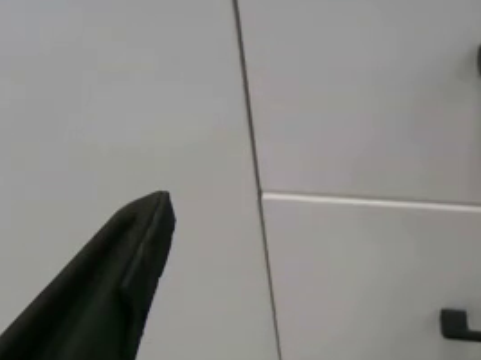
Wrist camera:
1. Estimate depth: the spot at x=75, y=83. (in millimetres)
396 millimetres
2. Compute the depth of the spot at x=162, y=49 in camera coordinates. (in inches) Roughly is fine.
14 inches
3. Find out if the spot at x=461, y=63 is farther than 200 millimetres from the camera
yes
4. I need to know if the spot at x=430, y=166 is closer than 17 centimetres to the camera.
no
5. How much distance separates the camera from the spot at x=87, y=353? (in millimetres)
91 millimetres
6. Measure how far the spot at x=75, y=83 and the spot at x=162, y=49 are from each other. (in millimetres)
66 millimetres
